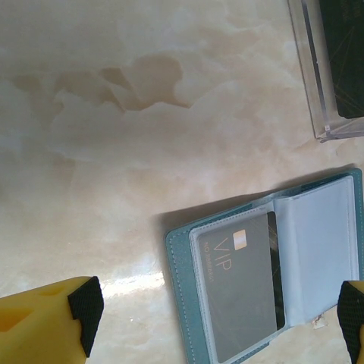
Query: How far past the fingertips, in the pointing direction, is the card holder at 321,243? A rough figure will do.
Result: roughly 10 centimetres
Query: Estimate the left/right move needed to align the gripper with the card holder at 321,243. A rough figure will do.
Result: 7 centimetres right
